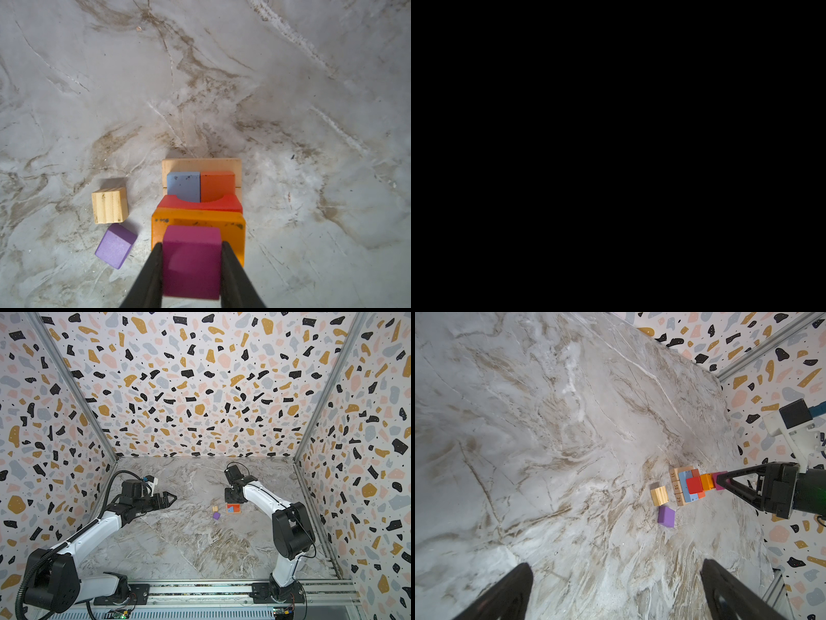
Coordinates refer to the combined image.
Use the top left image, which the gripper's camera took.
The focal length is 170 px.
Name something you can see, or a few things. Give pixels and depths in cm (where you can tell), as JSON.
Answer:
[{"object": "purple cube", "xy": [115, 245], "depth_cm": 16.6}, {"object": "tan ridged block", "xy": [109, 205], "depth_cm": 16.4}, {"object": "light blue block", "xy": [183, 186], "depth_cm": 14.8}, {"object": "orange-red block", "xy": [217, 185], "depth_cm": 14.8}, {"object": "magenta cube", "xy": [190, 261], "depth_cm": 8.5}, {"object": "orange block", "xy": [233, 240]}]

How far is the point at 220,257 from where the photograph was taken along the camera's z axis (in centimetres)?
8.6

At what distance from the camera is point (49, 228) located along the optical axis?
0.178 meters

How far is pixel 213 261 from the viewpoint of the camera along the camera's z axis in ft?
0.282

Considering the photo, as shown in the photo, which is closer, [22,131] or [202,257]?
[202,257]

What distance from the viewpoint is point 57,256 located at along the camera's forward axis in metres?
0.181

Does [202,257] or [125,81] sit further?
[125,81]

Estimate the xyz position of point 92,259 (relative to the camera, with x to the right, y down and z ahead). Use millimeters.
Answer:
(-125, 109, 182)

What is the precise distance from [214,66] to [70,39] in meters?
0.148

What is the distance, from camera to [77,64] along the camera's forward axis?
16.6cm

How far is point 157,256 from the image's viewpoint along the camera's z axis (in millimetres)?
80

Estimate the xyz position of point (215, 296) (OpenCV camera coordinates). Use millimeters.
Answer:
(5, 65, 86)

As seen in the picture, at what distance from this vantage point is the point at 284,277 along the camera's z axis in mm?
188

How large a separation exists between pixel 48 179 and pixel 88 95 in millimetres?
97

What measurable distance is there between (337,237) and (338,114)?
0.114 metres

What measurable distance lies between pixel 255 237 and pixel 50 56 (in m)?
0.275

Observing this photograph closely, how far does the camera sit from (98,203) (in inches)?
6.43
